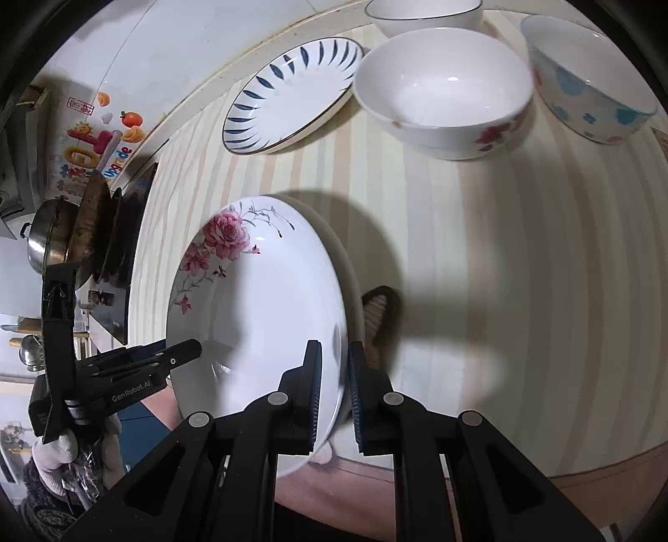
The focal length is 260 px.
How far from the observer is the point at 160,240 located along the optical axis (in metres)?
0.335

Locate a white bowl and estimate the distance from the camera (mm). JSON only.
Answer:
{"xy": [443, 92], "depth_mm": 155}

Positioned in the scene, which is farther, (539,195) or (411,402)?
(539,195)

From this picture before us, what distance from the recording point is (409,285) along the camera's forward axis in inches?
6.10

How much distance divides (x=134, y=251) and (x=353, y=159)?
0.475 m

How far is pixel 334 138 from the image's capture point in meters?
0.198

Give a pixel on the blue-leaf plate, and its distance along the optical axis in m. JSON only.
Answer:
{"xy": [292, 96], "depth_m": 0.237}

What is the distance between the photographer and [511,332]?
0.121m

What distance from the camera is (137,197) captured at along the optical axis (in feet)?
1.463

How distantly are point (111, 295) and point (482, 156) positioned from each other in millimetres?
728

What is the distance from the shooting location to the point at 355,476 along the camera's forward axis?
0.149 meters

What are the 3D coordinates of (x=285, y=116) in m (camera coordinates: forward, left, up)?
(0.235, 0.052, 0.180)

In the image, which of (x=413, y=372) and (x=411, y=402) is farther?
(x=413, y=372)

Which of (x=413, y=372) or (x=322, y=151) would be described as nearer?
(x=413, y=372)

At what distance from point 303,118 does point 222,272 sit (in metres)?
0.170

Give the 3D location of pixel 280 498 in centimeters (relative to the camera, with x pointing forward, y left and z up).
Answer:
(17.6, 4.9, -20.2)

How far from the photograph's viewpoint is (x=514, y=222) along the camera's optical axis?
12.6 centimetres

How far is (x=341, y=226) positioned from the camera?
0.183 m

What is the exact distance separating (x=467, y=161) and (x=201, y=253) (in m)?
0.216
